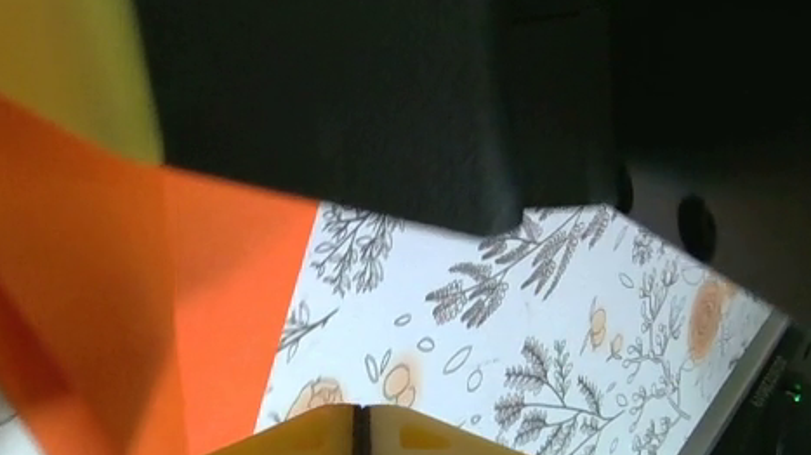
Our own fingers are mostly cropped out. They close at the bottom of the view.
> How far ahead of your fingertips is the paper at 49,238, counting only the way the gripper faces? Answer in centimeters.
1.6 centimeters.
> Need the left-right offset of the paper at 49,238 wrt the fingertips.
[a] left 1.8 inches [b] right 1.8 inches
[a] left 1.8 inches
